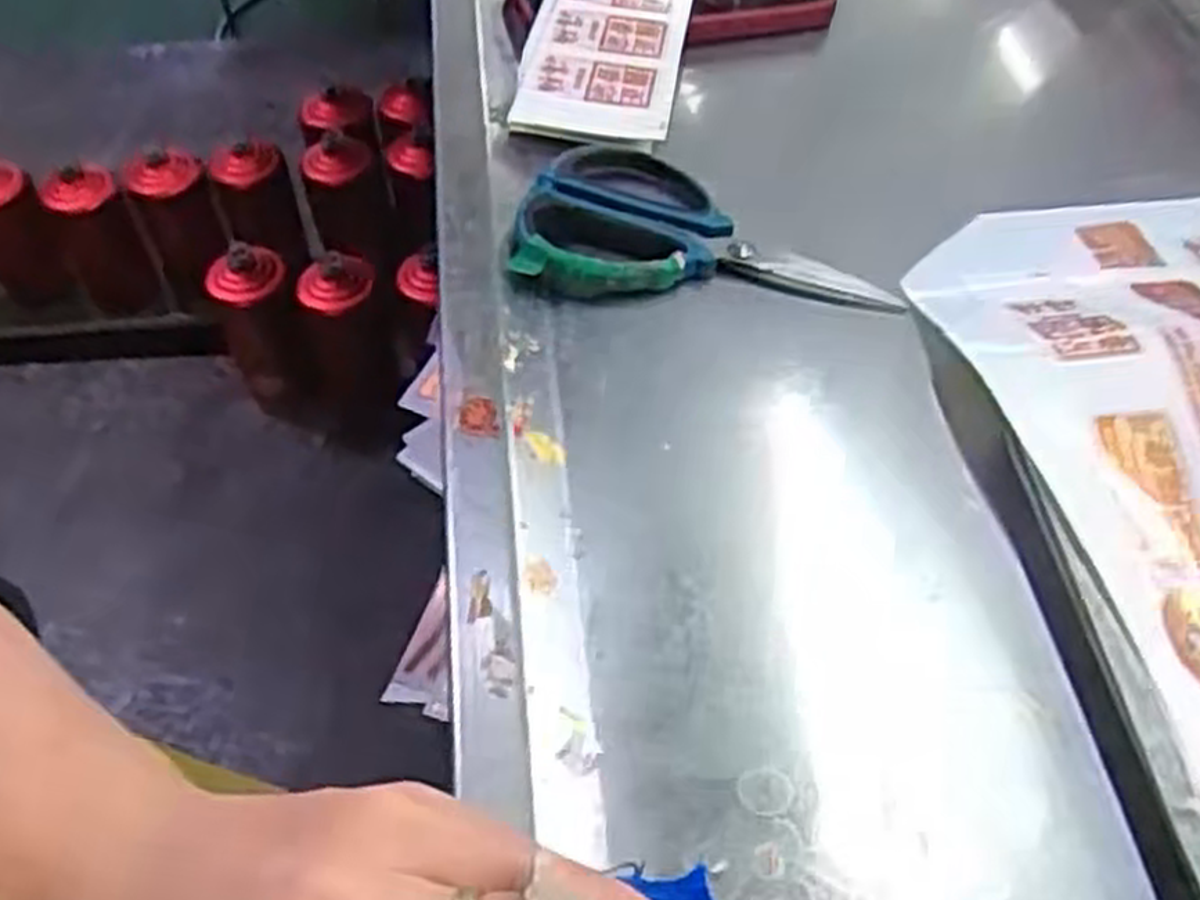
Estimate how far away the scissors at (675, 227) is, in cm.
47.7
